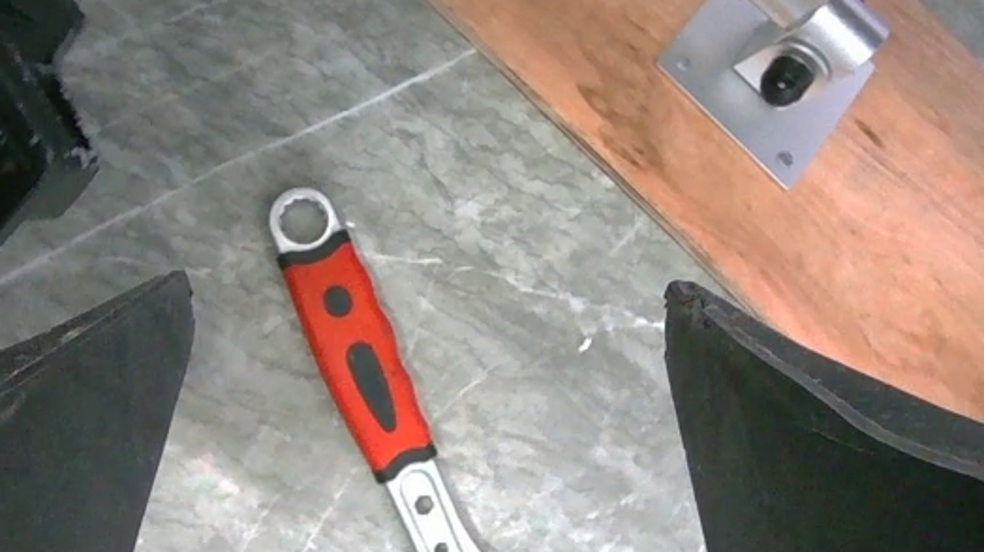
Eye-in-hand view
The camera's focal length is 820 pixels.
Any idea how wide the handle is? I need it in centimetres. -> 3.5 centimeters.
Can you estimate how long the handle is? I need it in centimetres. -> 13.2 centimeters.
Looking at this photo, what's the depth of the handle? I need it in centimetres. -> 36.0 centimeters.
